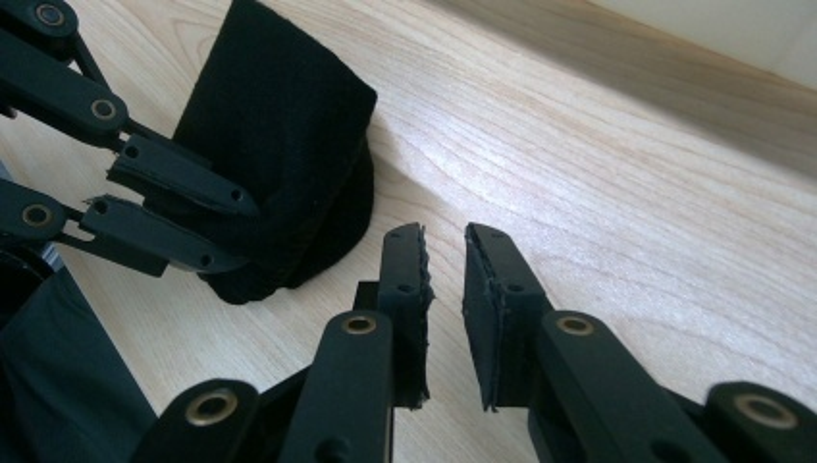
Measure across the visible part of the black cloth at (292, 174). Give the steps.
Real size ≈ 6.9 cm
Edges: (180, 124), (370, 209)
Size in pixels = √((370 − 180)² + (209 − 124)²) = 208 px
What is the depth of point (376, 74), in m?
0.168
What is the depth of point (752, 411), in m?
0.050
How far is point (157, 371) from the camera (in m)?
0.166
